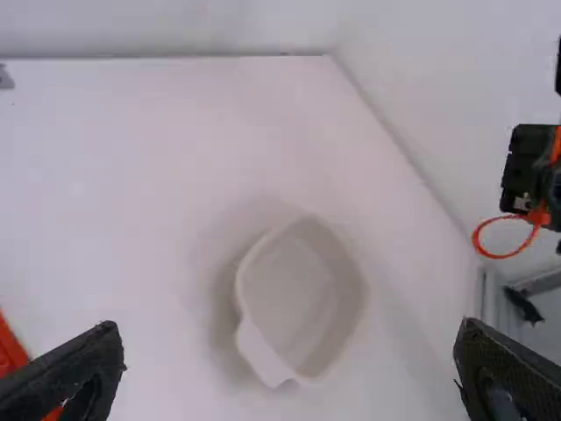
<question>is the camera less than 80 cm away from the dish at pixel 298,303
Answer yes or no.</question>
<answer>Yes.</answer>
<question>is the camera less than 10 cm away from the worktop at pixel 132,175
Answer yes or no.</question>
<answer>No.</answer>
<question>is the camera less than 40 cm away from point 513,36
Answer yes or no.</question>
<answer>No.</answer>
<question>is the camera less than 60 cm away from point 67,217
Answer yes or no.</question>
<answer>Yes.</answer>
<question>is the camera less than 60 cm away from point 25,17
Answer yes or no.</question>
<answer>Yes.</answer>
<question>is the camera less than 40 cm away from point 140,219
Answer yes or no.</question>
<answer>Yes.</answer>
